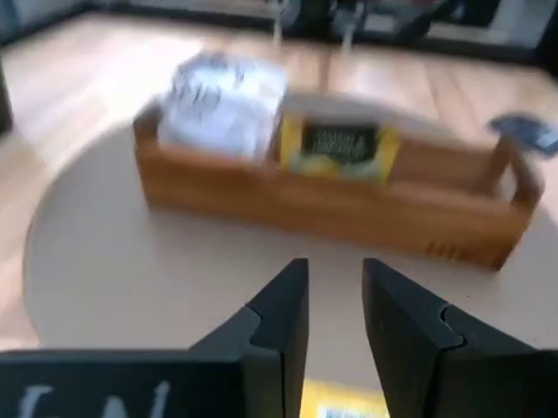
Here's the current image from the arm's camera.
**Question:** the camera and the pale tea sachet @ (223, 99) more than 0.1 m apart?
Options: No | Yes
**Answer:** Yes

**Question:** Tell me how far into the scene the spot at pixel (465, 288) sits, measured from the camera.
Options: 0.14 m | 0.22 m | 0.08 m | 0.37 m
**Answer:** 0.22 m

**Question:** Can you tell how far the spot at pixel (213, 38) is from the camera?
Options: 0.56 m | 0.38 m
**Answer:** 0.56 m

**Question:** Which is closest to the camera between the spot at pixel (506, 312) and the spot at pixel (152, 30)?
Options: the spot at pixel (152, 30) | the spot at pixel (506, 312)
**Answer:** the spot at pixel (506, 312)

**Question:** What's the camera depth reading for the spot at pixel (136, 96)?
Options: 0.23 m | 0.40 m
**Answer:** 0.40 m

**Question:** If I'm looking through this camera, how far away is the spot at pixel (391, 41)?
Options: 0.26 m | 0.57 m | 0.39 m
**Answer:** 0.57 m

